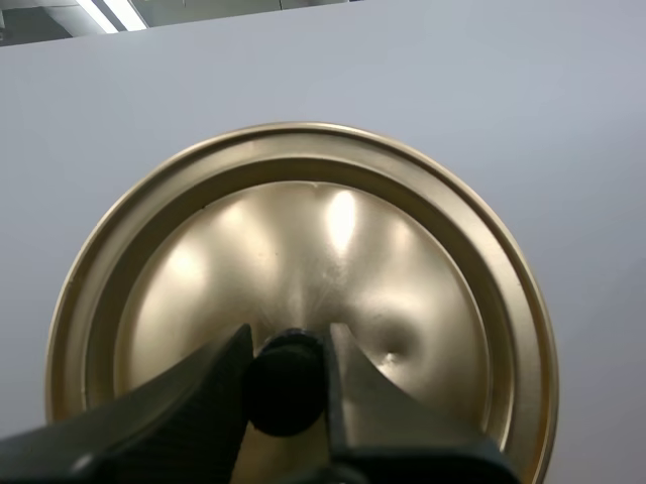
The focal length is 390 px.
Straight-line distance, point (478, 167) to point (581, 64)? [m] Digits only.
0.181
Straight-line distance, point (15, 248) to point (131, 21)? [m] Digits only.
2.666
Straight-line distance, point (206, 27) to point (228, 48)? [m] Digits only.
0.032
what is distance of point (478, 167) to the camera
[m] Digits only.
0.459
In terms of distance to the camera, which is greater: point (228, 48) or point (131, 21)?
point (131, 21)
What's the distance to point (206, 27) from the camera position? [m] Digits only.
0.420
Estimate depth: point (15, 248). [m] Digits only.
0.403
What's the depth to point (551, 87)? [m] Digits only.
0.464
